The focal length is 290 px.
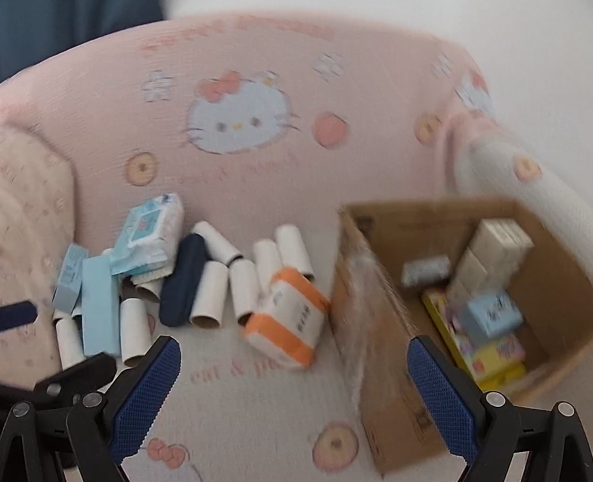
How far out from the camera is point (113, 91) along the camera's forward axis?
399 mm

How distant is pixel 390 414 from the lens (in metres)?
0.211

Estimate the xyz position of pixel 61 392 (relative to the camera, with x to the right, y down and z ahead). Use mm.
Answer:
(-105, 66, 84)

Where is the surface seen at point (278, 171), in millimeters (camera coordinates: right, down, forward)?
(-31, -124, 507)

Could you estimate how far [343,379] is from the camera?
0.342m

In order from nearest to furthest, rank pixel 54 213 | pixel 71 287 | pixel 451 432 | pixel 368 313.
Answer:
pixel 451 432 < pixel 368 313 < pixel 71 287 < pixel 54 213

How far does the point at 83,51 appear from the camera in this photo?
0.345m

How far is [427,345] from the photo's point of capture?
0.097 metres

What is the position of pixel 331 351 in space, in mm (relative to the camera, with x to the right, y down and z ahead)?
(47, 150, 374)

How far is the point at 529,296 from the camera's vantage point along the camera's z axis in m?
0.323

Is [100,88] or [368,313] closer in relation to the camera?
[368,313]

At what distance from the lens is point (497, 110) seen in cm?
47.0

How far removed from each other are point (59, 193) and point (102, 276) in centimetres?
23.3

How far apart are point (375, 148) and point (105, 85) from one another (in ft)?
1.721

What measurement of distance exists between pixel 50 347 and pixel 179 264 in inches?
9.99

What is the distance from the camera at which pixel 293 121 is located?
19.07 inches

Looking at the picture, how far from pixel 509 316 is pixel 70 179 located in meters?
0.816

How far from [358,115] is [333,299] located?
0.346 meters

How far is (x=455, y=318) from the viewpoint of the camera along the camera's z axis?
37.5 centimetres

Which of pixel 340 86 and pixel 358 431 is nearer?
pixel 358 431

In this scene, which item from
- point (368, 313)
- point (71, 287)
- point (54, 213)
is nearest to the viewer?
point (368, 313)

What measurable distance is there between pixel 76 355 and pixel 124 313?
0.100m

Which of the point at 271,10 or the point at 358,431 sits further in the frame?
the point at 271,10
